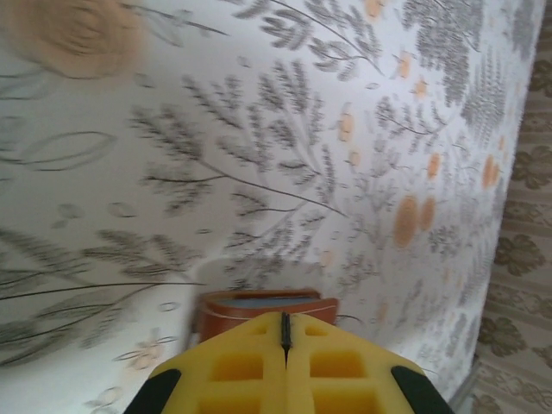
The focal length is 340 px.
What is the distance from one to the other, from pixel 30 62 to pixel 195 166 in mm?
49

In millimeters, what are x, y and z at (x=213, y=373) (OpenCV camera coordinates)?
(-13, 33, 67)

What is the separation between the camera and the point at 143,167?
0.098 meters

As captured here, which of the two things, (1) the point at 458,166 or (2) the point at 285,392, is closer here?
(2) the point at 285,392

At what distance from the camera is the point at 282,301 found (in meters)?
0.141

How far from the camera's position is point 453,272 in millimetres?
354

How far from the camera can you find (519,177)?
20.98 inches

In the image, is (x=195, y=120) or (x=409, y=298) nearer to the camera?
(x=195, y=120)

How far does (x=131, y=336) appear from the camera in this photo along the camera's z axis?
0.104 metres

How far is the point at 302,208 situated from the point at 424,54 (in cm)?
14.6

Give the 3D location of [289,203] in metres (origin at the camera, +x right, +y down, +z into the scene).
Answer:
(0.005, -0.002, 0.147)

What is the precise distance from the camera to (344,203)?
0.179 metres

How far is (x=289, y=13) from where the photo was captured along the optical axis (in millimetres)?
128

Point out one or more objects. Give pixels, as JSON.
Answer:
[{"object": "card holder", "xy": [267, 306]}]

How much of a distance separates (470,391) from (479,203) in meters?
0.357

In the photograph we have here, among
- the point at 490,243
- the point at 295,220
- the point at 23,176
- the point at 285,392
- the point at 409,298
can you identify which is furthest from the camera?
the point at 490,243

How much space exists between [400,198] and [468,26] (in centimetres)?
15.9

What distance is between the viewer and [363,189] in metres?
0.190
